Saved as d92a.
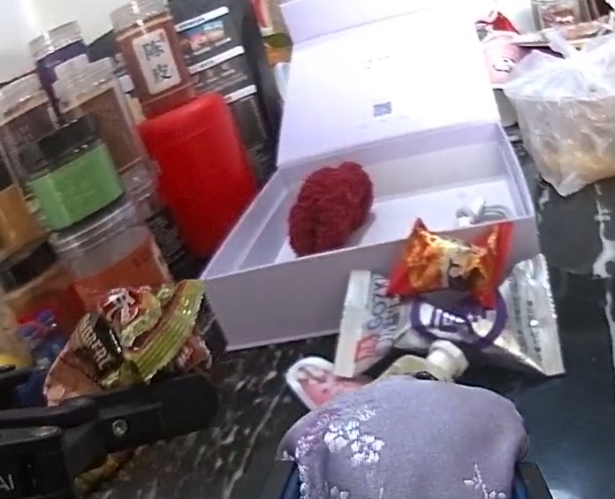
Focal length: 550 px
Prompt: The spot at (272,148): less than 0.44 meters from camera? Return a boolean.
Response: False

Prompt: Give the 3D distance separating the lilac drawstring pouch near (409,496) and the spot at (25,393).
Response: 0.175 meters

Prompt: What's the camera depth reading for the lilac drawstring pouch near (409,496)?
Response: 0.094 meters

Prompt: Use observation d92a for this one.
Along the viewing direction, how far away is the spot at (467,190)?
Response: 0.491 meters

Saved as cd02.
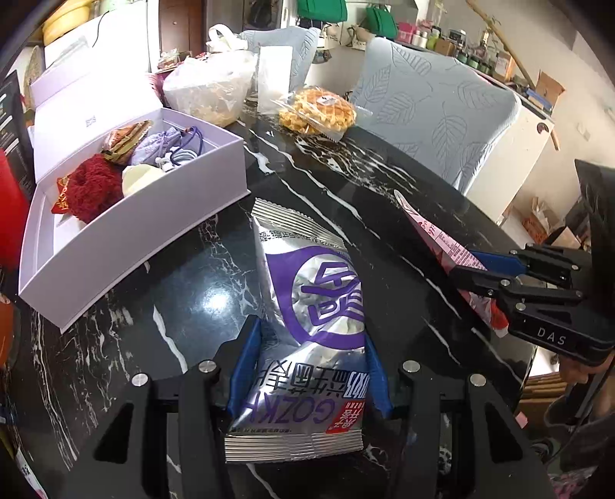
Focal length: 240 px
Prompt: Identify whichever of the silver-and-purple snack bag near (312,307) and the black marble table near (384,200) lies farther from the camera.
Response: The black marble table

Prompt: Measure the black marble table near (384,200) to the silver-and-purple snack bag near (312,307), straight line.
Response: 0.173 meters

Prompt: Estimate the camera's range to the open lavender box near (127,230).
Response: 0.131 meters

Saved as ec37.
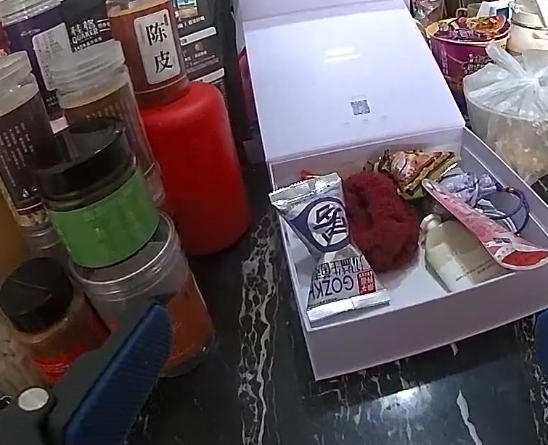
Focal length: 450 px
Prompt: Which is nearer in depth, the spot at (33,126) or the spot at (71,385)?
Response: The spot at (71,385)

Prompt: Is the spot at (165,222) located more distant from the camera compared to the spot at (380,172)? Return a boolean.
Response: False

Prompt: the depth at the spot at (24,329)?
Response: 0.273 meters

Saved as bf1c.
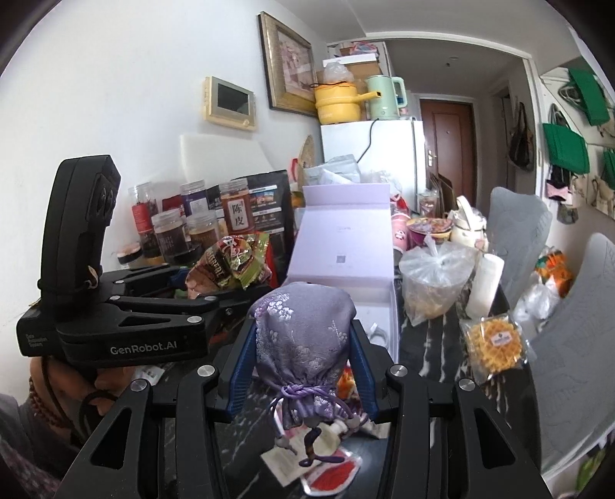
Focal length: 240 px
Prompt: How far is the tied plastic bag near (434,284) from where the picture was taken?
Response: 0.358 meters

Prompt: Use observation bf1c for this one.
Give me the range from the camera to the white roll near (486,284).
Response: 0.330 meters

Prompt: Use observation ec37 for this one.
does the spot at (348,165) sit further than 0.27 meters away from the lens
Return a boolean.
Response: True

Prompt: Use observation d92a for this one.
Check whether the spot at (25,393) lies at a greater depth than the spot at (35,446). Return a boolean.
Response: True

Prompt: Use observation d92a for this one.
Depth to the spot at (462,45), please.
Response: 0.552 meters

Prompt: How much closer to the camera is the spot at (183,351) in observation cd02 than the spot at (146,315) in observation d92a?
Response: 0.056 meters

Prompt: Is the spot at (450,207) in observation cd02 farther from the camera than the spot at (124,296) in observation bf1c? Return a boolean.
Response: True

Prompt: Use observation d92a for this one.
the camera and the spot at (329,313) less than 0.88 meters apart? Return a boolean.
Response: True

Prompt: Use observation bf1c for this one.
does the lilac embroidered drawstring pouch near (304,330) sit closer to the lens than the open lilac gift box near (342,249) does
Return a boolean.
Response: True

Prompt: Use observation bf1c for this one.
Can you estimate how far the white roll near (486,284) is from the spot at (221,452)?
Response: 0.492 meters

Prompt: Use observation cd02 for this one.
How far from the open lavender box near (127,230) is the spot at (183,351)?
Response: 0.092 meters

